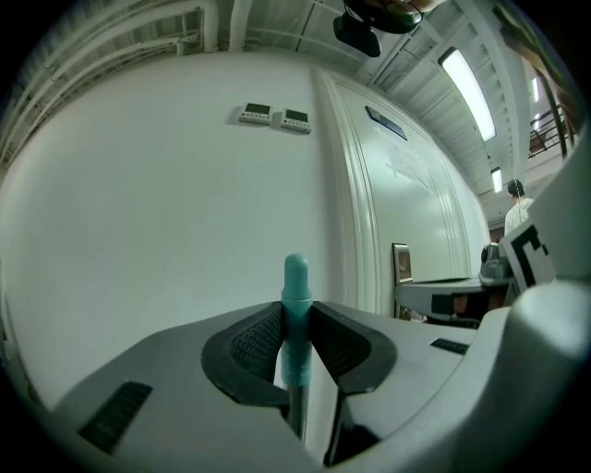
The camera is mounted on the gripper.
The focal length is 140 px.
Estimate depth: the spot at x=214, y=135. Reply in plain English.
Answer: The spot at x=214, y=135 sits about 0.266 m away.
Along the viewing direction, how far away is the spot at x=204, y=173? Reply in plain English.
Answer: Roughly 0.244 m.
Find the depth of the spot at x=183, y=168. Reply in plain English.
Answer: Looks like 0.232 m.
Is the spot at x=210, y=139 more in the foreground than the spot at x=335, y=130? (Y/N)
Answer: Y
I need to know if the spot at x=308, y=362 is closer than 0.04 m to the camera. (Y/N)
Answer: N
How far does the camera sit from the spot at x=233, y=262? Reply in plain English.
Answer: Estimated at 0.230 m.
How far is the spot at x=210, y=139 from the spot at x=335, y=130? Reply in plain English.
Answer: The distance is about 0.354 m.
